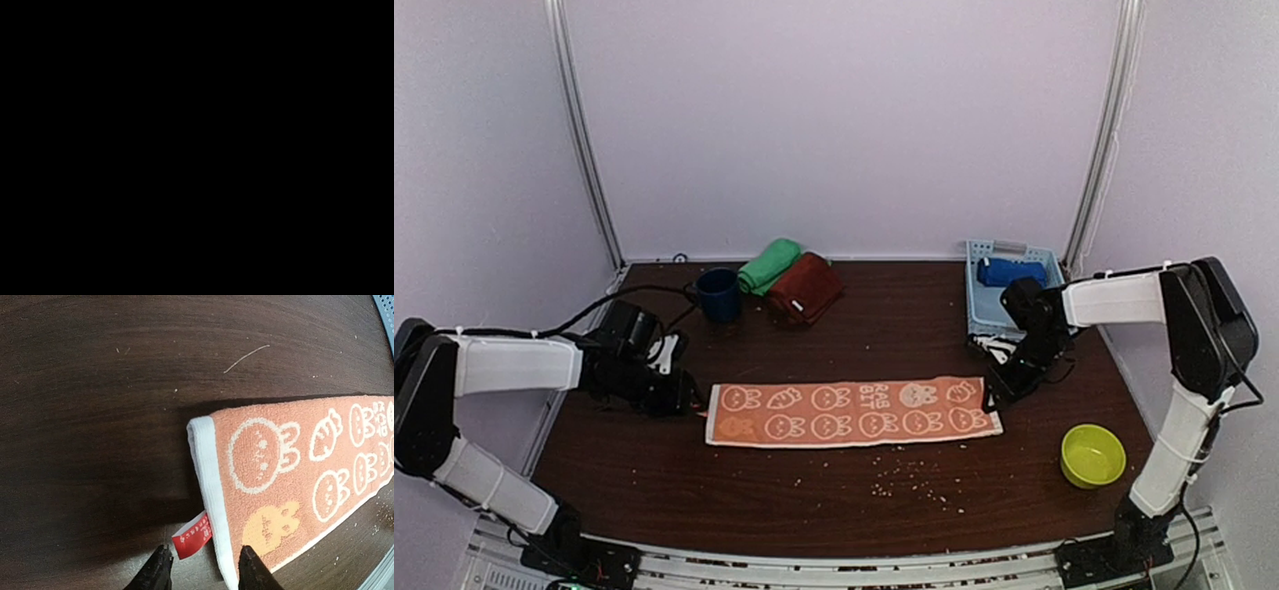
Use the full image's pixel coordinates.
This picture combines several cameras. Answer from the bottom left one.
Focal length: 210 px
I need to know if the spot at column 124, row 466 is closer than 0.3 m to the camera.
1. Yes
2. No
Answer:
1.
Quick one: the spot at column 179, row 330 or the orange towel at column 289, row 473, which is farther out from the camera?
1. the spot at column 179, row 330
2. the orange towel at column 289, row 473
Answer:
2.
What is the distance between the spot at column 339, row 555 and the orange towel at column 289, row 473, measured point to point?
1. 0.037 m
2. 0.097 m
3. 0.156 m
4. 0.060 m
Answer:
3.
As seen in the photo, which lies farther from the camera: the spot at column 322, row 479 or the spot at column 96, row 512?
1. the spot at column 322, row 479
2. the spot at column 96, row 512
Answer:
1.
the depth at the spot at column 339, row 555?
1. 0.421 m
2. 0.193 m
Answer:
2.
